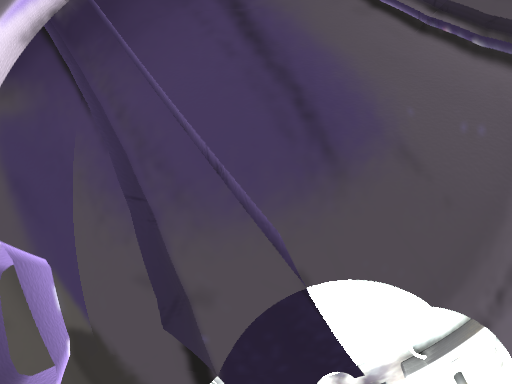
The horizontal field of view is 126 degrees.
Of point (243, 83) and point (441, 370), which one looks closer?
point (243, 83)

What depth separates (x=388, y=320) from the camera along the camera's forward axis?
17.7 centimetres

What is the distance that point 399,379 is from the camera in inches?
7.26

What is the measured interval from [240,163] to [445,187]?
2.5cm

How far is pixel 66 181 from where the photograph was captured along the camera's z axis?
2.8 centimetres

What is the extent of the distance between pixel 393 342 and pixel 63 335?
0.273 metres

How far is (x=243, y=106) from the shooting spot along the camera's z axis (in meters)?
0.035

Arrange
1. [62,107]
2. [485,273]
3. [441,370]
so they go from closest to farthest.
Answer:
1. [485,273]
2. [62,107]
3. [441,370]

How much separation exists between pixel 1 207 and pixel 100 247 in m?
0.020

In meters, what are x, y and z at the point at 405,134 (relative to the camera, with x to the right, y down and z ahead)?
(0.020, -0.008, 0.026)

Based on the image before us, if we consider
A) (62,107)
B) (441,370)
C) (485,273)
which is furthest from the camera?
(441,370)

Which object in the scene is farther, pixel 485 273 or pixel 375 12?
pixel 375 12

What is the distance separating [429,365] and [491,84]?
27.8cm

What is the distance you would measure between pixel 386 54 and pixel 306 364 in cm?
5.0

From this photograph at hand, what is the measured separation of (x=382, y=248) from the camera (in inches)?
0.70

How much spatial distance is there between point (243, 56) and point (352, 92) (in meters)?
0.021

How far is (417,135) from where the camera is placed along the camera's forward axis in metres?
0.025

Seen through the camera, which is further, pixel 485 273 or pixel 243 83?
pixel 243 83

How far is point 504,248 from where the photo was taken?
0.011 metres

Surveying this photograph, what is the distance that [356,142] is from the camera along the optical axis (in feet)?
0.090

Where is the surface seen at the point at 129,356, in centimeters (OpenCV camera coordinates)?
(-1.1, 1.4, 1.5)

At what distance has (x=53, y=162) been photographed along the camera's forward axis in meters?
0.028

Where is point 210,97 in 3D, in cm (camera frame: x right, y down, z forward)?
(-0.8, -1.6, 3.7)
